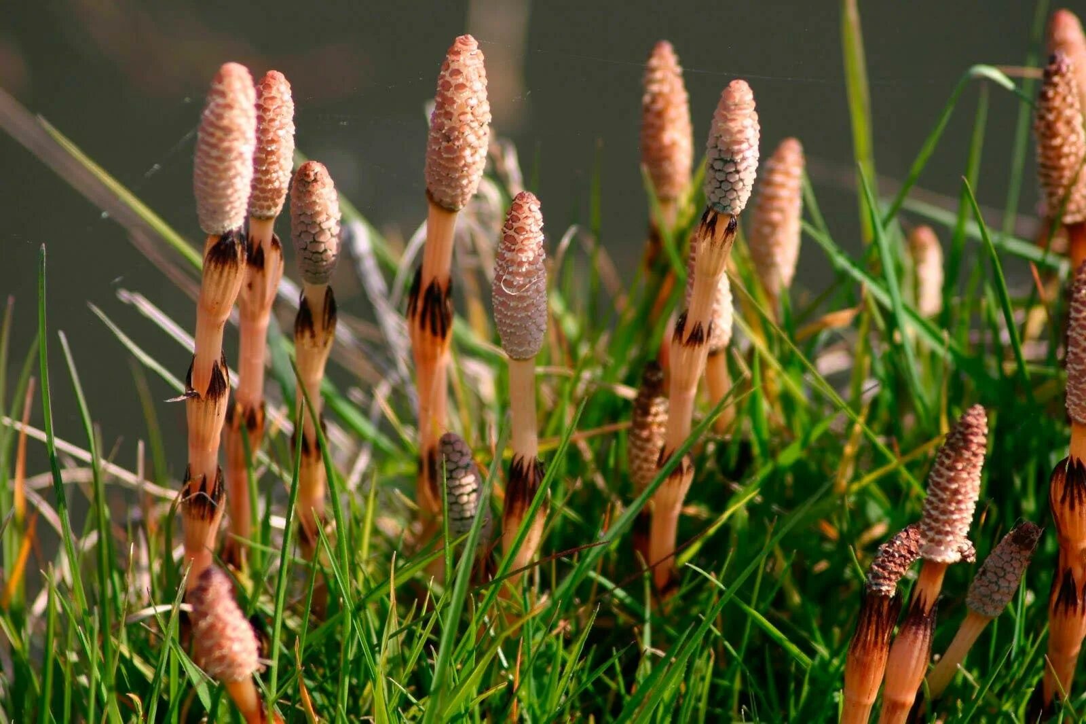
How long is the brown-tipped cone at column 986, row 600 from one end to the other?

Around 3.6 centimeters.

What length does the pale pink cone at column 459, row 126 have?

Around 3.2 centimeters.

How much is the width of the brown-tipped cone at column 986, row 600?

Around 0.7 centimeters.

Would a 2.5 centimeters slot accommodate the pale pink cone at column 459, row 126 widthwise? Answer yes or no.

Yes.

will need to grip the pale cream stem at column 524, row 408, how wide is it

Around 0.5 centimeters.

